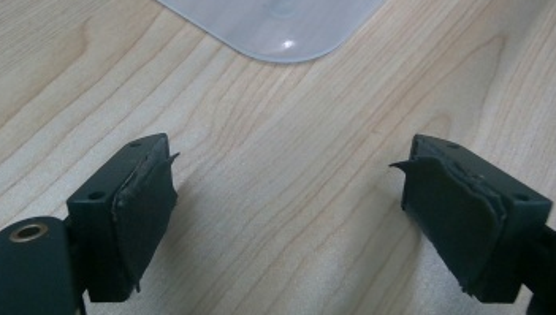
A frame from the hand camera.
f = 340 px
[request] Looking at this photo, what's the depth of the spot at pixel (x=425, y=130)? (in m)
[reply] 0.118 m
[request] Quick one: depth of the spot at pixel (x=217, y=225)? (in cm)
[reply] 10.0 cm
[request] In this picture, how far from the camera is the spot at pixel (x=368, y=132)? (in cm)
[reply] 11.7 cm
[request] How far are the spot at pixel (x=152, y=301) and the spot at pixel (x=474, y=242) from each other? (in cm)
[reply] 7.8 cm
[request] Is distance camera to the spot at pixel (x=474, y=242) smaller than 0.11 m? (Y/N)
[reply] Y
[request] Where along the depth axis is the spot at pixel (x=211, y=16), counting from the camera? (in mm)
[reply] 136 mm
